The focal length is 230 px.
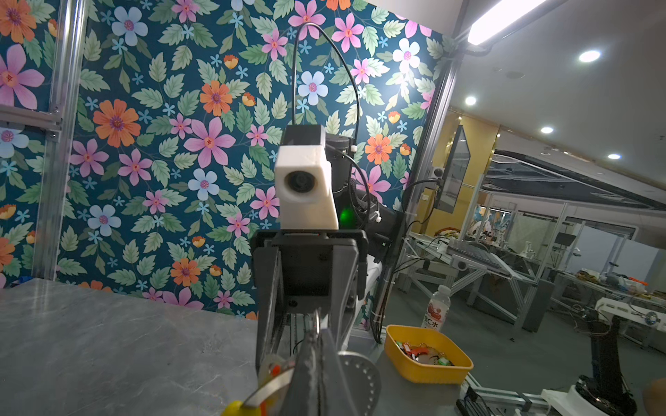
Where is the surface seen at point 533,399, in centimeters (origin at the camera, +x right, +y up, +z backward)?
(63.3, -51.9, -68.4)

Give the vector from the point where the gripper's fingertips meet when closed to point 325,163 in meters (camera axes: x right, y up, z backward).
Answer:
(0.005, 0.081, -0.068)

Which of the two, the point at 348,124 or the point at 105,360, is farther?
the point at 348,124

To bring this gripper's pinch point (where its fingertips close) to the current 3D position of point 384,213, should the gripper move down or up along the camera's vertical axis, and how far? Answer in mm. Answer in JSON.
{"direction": "up", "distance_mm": 46}

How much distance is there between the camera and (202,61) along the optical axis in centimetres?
65.0

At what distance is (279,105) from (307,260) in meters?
0.610

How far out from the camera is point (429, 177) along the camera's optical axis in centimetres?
74.9

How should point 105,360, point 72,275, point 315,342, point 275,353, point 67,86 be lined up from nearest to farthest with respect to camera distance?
point 315,342
point 275,353
point 105,360
point 67,86
point 72,275

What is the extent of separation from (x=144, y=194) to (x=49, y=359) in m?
0.398

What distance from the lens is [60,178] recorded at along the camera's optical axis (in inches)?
25.25

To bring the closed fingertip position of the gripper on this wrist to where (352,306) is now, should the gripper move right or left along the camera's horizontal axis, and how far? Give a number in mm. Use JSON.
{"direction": "right", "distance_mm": 28}

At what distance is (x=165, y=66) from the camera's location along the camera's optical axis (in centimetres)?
64.3

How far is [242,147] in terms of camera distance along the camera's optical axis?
700mm

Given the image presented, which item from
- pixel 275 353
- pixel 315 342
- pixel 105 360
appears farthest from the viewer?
pixel 105 360

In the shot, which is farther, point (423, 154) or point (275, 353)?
point (423, 154)

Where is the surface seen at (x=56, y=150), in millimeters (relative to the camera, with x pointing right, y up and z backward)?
(-708, 152, -624)

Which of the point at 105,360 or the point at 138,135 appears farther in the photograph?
the point at 138,135

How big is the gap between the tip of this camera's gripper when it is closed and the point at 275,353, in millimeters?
77

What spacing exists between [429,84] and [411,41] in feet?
0.418

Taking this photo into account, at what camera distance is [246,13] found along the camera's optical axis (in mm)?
643

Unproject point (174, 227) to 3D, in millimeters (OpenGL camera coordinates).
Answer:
(-445, -49, -714)

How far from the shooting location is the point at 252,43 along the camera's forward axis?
657 mm

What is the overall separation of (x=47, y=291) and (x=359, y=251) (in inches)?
33.16

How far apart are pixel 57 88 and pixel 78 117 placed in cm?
6.9

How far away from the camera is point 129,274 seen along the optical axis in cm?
71.6

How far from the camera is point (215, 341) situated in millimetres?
591
